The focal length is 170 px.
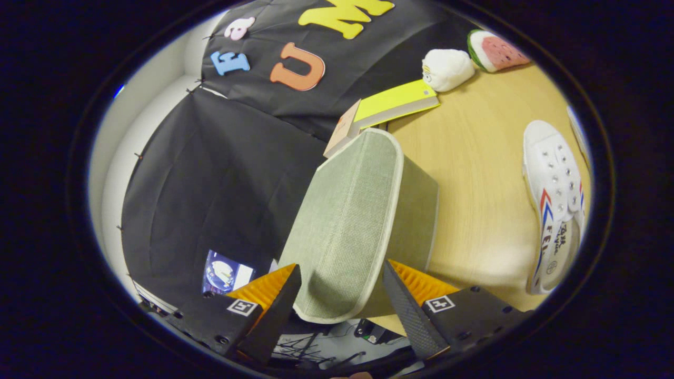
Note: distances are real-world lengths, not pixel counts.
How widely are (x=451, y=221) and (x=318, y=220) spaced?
0.198 metres

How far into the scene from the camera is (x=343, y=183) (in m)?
0.179

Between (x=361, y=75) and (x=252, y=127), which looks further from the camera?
(x=252, y=127)

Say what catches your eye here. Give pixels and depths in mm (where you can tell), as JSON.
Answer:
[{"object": "storage box", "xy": [416, 210], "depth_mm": 201}, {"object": "white shoe", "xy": [555, 205]}, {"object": "worktop", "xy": [474, 158], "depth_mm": 219}]

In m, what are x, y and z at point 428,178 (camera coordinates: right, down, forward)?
(0.133, -0.027, 0.235)

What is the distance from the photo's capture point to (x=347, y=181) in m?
0.173

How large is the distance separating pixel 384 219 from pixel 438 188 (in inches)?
6.32

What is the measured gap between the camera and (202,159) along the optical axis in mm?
740

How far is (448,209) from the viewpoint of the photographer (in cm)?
23.3

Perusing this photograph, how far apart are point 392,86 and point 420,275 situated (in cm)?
78.2

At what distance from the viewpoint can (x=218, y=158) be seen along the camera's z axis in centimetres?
78.1

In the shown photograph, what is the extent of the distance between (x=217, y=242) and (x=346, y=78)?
47.26 inches

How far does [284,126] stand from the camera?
92.5 centimetres

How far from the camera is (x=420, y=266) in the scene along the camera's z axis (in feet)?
0.635

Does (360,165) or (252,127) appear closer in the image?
(360,165)

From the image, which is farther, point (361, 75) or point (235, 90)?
point (235, 90)

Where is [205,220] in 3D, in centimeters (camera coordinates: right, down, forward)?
(-79.1, 18.1, 72.7)

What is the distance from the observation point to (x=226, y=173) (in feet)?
2.624
